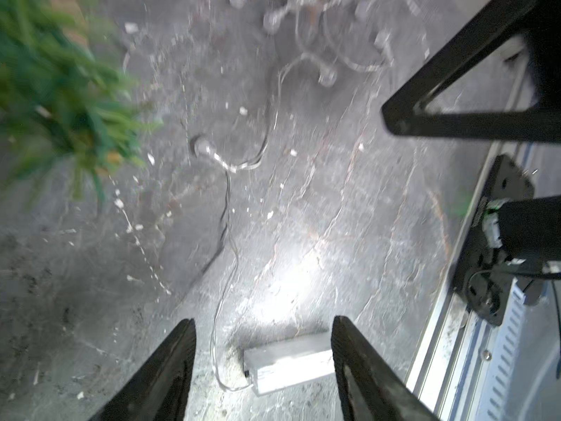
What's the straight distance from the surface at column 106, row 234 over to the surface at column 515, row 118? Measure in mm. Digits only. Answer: 211
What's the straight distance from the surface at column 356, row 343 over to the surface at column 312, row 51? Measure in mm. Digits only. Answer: 254
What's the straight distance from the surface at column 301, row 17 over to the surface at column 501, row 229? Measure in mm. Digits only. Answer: 306
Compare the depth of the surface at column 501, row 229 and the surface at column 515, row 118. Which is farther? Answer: surface at column 501, row 229
